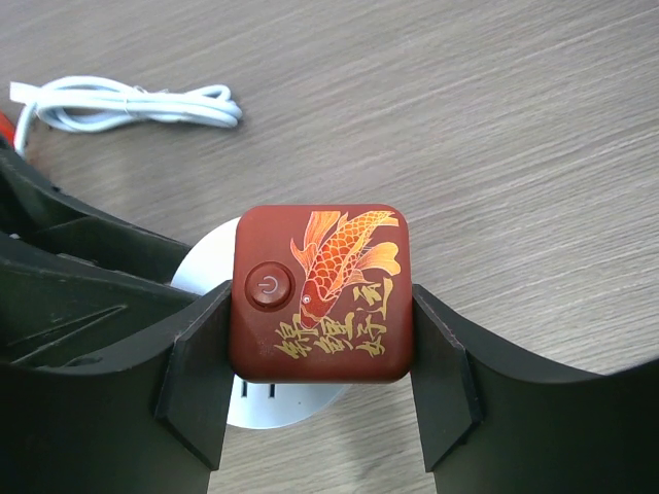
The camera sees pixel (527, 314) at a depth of 23.9 centimetres.
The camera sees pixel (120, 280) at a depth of 16.2 centimetres.
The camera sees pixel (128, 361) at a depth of 7.6 centimetres.
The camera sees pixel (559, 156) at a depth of 26.4 centimetres.
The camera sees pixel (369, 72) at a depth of 31.4 centimetres.
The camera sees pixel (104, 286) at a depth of 15.7 centimetres.
